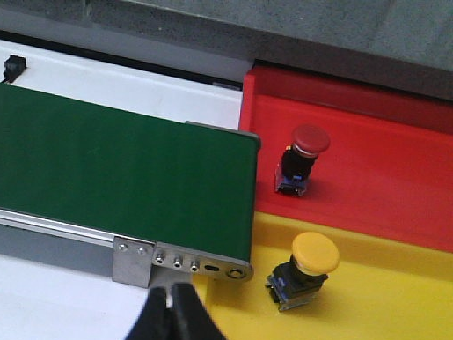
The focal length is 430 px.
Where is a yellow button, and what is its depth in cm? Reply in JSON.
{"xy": [315, 253], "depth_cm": 34.0}
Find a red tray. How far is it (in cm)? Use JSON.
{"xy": [381, 182], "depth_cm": 50.6}
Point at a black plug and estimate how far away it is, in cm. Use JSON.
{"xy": [16, 65], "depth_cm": 56.3}
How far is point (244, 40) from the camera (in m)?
0.541
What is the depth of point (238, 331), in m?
0.373
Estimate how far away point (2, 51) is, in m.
0.604
